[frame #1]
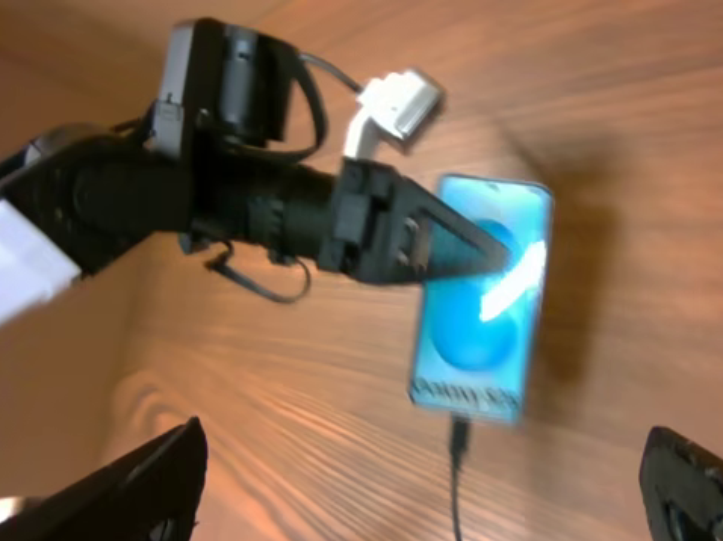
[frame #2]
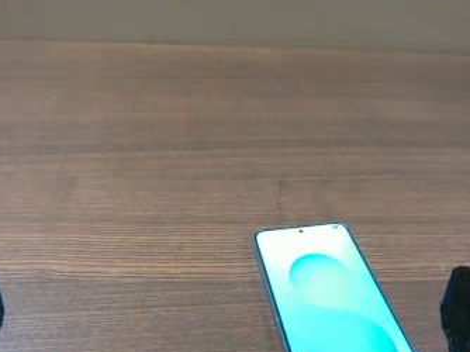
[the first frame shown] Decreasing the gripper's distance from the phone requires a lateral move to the right.
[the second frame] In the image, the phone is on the right.
